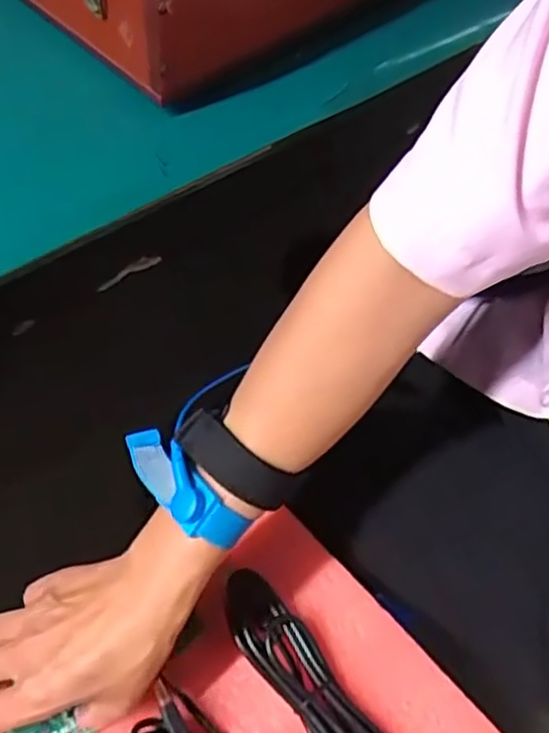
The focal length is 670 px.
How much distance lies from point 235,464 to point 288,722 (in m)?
0.18

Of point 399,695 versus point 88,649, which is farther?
point 399,695

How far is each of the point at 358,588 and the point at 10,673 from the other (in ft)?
0.69

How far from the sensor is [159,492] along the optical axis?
360mm

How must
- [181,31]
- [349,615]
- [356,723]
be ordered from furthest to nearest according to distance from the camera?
[349,615] > [356,723] > [181,31]

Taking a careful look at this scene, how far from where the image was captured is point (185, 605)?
0.35 metres

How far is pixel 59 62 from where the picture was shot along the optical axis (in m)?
0.35

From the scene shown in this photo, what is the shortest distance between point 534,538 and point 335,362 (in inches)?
7.35

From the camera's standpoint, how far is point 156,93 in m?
0.30

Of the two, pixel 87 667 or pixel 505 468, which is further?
pixel 505 468

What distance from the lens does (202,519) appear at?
0.34 m

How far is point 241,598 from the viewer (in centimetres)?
43.0

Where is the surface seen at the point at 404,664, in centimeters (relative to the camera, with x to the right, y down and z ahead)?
(7.9, 17.9, 43.8)

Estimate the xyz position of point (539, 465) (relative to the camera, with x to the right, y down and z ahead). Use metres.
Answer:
(0.159, 0.057, 0.415)

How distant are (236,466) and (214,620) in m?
0.15

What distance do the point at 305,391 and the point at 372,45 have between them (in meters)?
0.20

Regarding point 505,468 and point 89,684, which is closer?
point 89,684

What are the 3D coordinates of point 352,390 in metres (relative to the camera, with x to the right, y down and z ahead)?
(0.038, 0.010, 0.333)

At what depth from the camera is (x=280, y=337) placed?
34.2cm

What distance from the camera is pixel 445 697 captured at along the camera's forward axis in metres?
0.43

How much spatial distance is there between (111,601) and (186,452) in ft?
0.28

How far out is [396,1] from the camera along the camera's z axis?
14.91 inches

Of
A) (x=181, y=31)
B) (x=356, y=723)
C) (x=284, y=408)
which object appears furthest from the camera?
(x=356, y=723)
